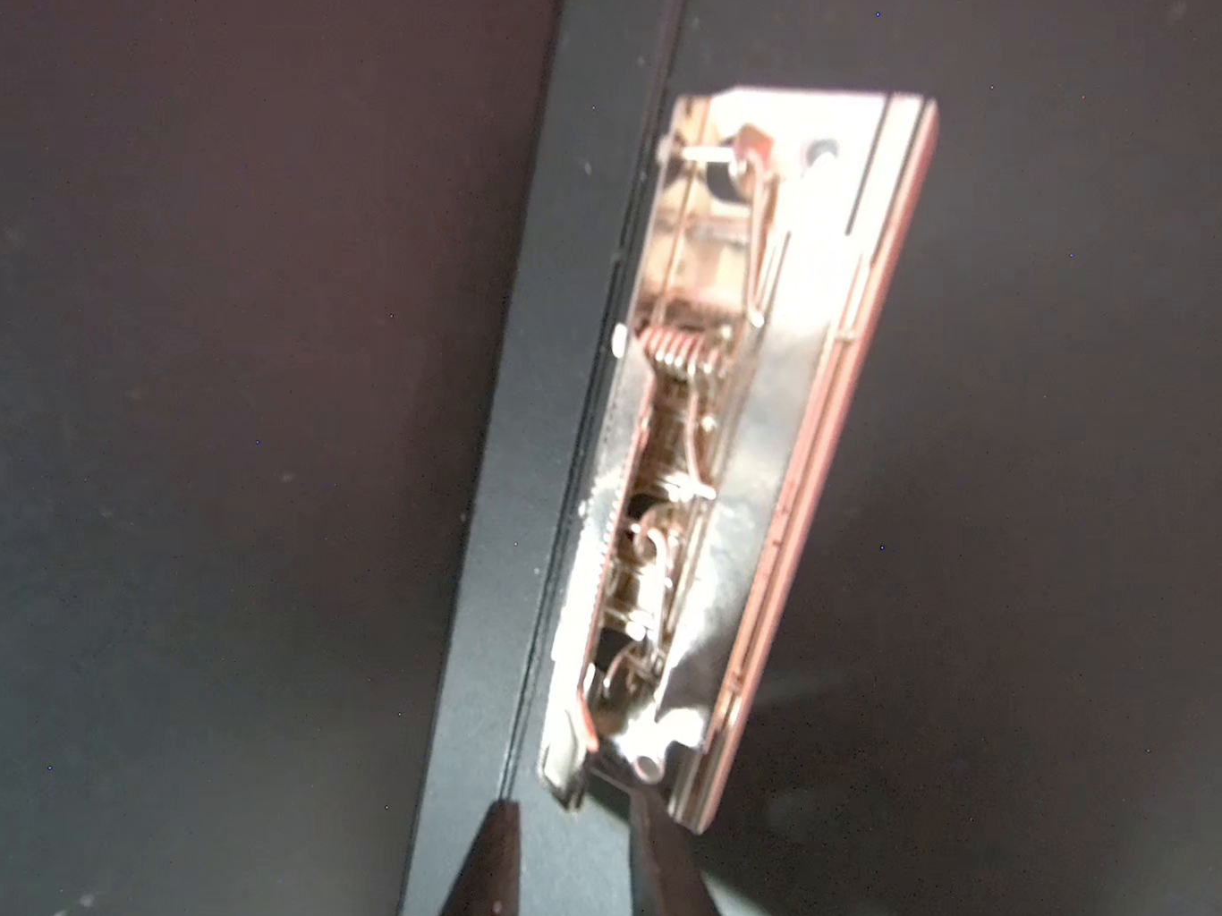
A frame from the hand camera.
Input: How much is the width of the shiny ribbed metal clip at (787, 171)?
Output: Probably around 3.2 cm.
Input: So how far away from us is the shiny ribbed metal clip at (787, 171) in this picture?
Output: I'd estimate 7.5 cm.
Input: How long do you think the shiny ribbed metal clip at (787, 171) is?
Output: Estimated 9.6 cm.
